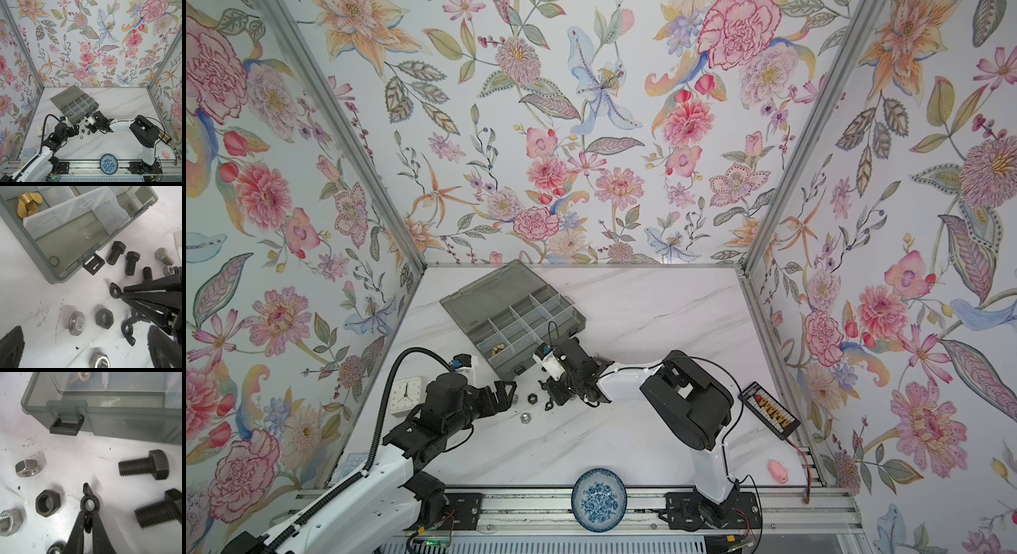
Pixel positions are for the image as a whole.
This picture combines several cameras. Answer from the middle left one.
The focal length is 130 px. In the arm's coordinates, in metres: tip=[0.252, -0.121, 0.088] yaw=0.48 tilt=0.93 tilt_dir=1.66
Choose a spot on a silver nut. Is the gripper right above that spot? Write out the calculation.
Silver nut: pixel (100, 366)
Going straight down, the gripper lands at: (55, 326)
Gap right in the picture: about 0.059 m
Gap up in the picture: about -0.047 m
Picture right, in the arm's axes = (cos(yaw), sin(yaw)) = (cos(0.48), sin(0.48)) = (0.887, 0.462)
Picture up, in the arm's axes = (-sin(yaw), cos(yaw)) = (-0.462, 0.887)
Move = gap right * picture right + gap up * picture up = 0.059 * (0.887, 0.462) + (-0.047) * (-0.462, 0.887) = (0.074, -0.014) m
Goal = tip + move = (0.252, -0.121) + (0.074, -0.014) = (0.326, -0.135) m
Distance to move = sqrt(0.074^2 + (-0.014)^2) = 0.075 m
Lined up (within 0.02 m)? 0.075 >= 0.02, so no
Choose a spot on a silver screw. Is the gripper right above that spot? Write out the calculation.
Silver screw: pixel (163, 256)
Going straight down, the gripper lands at: (55, 326)
Gap right in the picture: about 0.239 m
Gap up in the picture: about 0.126 m
Picture right, in the arm's axes = (cos(yaw), sin(yaw)) = (cos(0.48), sin(0.48)) = (0.887, 0.462)
Picture up, in the arm's axes = (-sin(yaw), cos(yaw)) = (-0.462, 0.887)
Move = gap right * picture right + gap up * picture up = 0.239 * (0.887, 0.462) + 0.126 * (-0.462, 0.887) = (0.154, 0.222) m
Goal = tip + move = (0.252, -0.121) + (0.154, 0.222) = (0.406, 0.101) m
Distance to move = sqrt(0.154^2 + 0.222^2) = 0.270 m
Lined up (within 0.02 m)? 0.270 >= 0.02, so no
